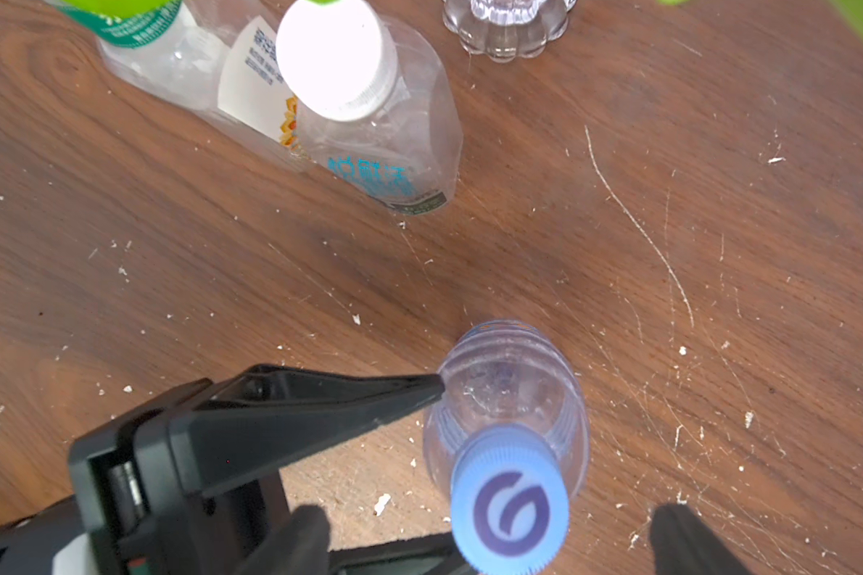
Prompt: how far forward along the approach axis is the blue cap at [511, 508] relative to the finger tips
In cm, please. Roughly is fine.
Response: 2 centimetres

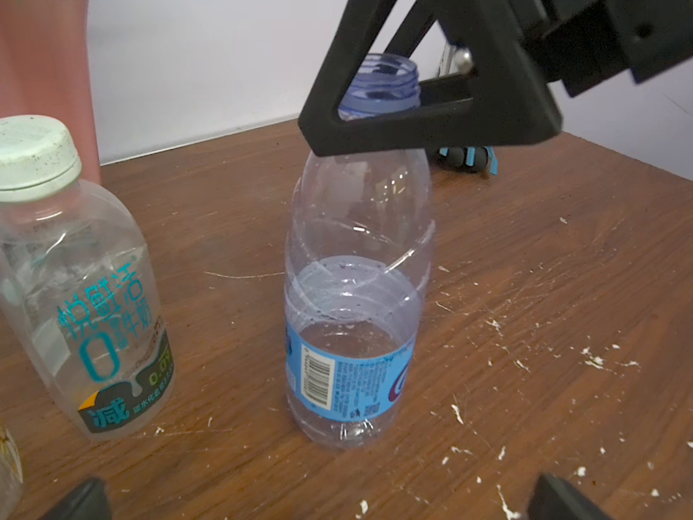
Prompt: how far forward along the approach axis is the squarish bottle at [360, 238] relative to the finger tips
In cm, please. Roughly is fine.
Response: 9 centimetres

